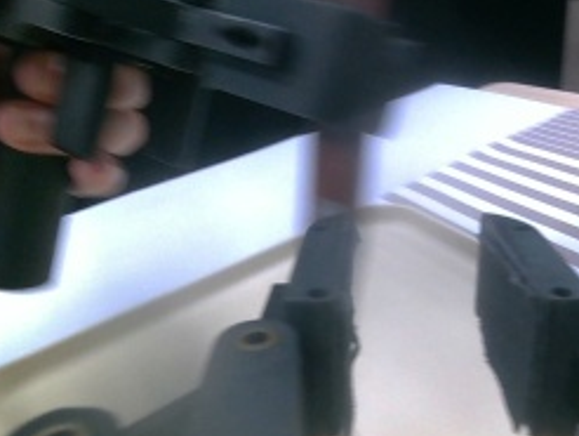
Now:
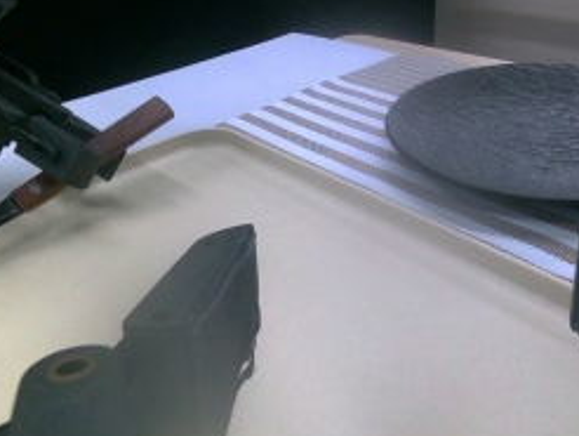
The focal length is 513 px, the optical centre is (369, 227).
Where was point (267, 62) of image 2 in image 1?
[421, 119]
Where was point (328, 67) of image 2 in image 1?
[489, 124]
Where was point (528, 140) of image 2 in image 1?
out of view
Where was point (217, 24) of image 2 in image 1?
hidden
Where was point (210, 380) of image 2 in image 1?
on the gripper
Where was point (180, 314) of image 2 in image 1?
on the gripper
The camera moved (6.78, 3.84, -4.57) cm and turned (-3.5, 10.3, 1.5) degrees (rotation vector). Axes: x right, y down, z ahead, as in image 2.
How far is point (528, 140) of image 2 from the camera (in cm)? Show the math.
In image 1: out of view, so can't triangulate
Depth by eye ≈ 33.3 cm
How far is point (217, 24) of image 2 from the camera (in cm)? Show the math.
In image 1: hidden, so can't triangulate
Depth by eye ≈ 88.2 cm
